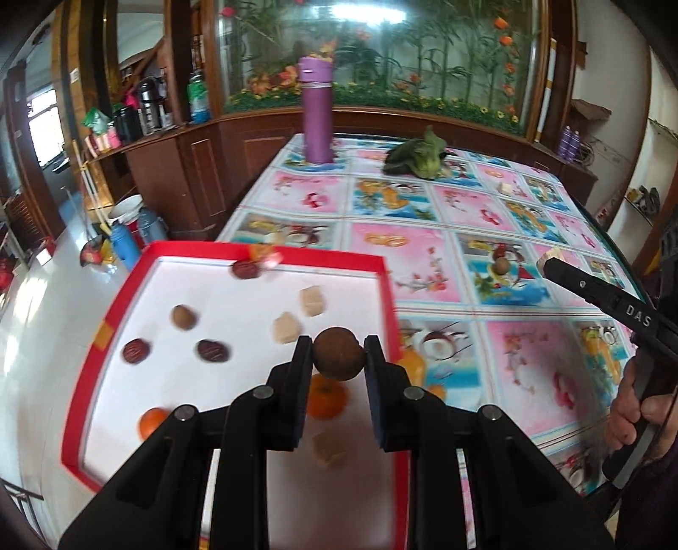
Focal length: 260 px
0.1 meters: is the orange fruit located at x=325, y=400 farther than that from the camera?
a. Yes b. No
a.

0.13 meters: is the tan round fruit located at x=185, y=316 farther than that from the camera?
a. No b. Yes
b.

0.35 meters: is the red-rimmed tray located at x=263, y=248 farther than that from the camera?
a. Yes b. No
b.

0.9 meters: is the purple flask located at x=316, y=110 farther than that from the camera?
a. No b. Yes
a.

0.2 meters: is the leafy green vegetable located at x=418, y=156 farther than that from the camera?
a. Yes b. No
a.

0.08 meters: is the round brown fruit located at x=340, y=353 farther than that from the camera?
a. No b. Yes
b.

